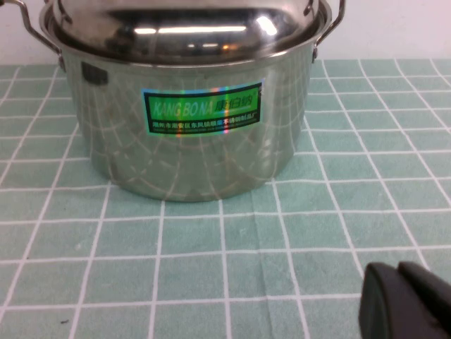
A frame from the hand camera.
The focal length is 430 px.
Compute the real length of the green label.
a. 8.4 centimeters
b. 15.0 centimeters
-> a
how far away is the green label from the camera in this shot
a. 30.0 centimeters
b. 8.9 centimeters
c. 16.4 centimeters
-> a
Quick one: depth of the pot?
a. 44.2 centimeters
b. 63.8 centimeters
c. 30.6 centimeters
-> c
